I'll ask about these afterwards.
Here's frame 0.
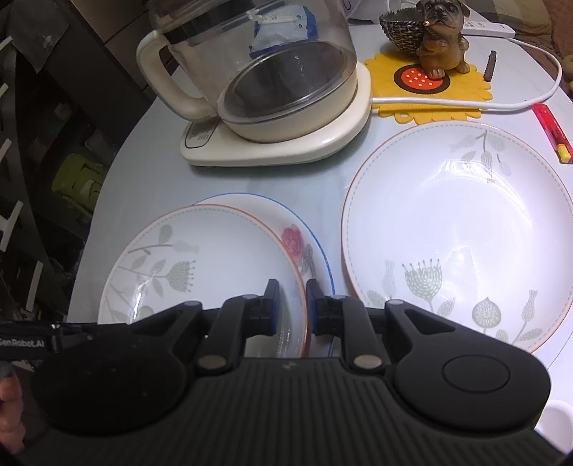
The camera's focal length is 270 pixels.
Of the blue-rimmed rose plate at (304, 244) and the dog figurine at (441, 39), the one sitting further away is the dog figurine.
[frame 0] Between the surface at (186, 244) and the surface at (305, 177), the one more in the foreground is the surface at (186, 244).
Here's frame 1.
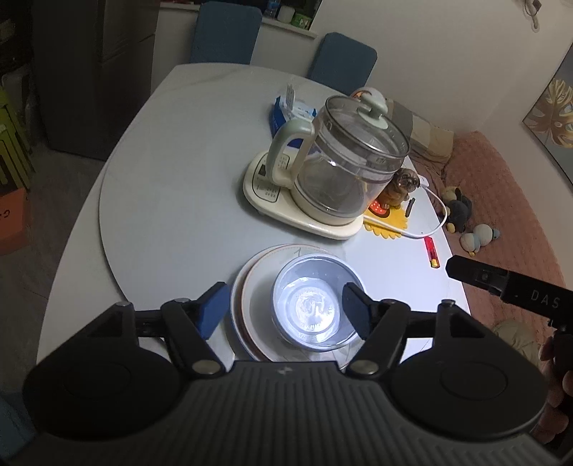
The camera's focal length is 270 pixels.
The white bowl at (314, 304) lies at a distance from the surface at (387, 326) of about 26 cm.
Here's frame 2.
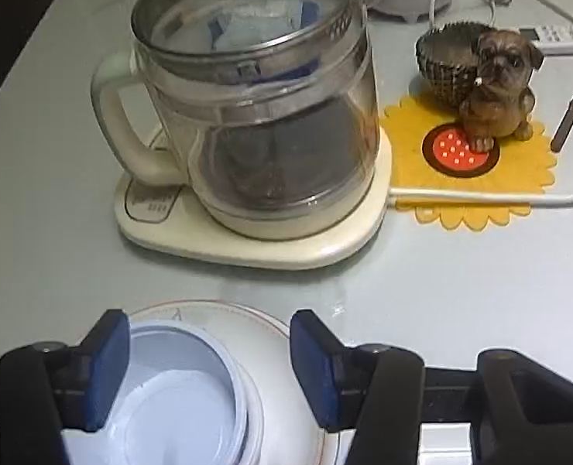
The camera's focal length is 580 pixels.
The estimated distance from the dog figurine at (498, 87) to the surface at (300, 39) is 21 cm.
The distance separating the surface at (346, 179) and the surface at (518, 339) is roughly 17 cm.
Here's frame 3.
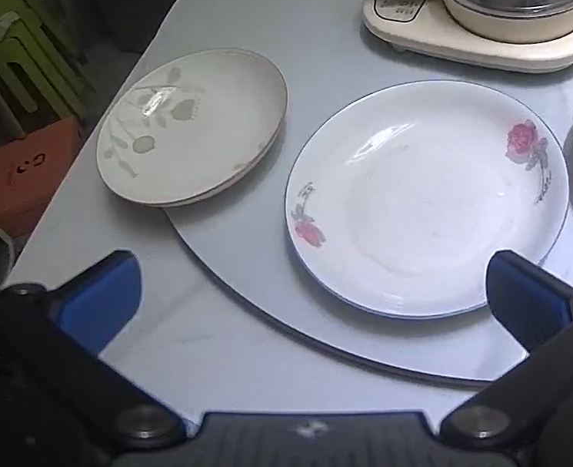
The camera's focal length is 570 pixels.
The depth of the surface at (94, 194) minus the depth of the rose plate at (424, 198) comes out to 16 cm.
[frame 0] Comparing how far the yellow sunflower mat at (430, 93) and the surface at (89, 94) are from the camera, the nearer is the yellow sunflower mat at (430, 93).
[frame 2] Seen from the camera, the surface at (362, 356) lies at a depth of 10 cm.
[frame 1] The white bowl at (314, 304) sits 34 cm from the camera.
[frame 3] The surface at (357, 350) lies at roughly 37 cm from the camera.
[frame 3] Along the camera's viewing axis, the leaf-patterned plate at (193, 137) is 53 cm out.
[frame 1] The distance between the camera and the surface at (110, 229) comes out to 36 cm.
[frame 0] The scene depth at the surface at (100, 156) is 178 cm.
